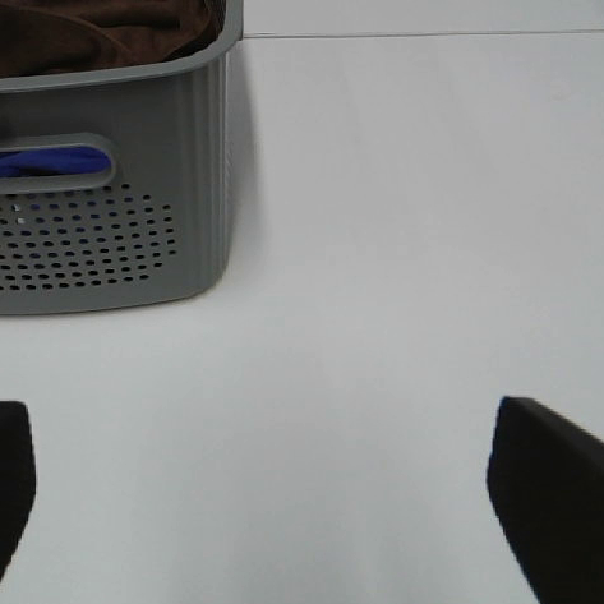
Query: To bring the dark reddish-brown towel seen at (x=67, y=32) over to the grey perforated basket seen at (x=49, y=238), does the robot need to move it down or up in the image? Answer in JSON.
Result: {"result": "down"}
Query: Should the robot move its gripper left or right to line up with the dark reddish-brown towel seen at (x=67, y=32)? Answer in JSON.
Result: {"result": "left"}
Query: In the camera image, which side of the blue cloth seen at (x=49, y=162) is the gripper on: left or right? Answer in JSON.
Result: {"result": "right"}
